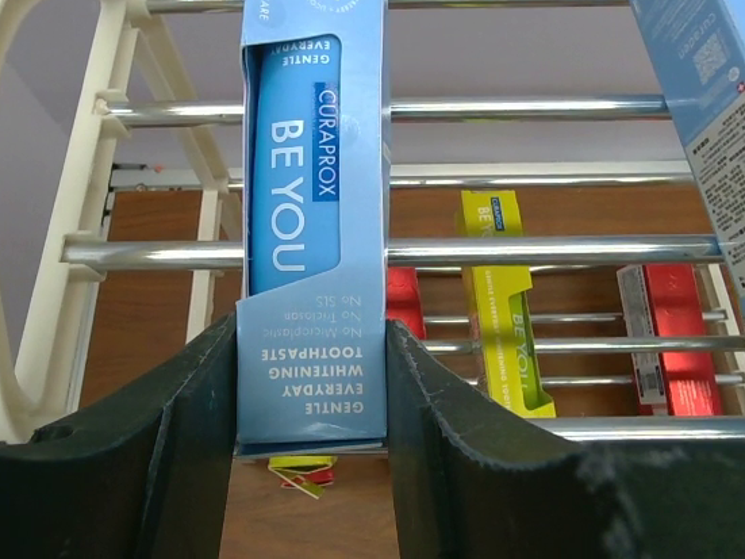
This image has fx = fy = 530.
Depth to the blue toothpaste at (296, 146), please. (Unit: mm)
Roughly 139 millimeters from the viewpoint.
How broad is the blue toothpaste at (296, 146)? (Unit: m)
Roughly 0.023 meters.
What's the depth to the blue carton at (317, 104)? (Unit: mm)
Depth: 141 millimeters.
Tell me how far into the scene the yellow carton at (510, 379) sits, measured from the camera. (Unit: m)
It's roughly 0.276 meters from the lens.
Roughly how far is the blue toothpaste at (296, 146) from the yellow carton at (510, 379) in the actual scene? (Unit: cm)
My estimate is 19.6 centimeters.
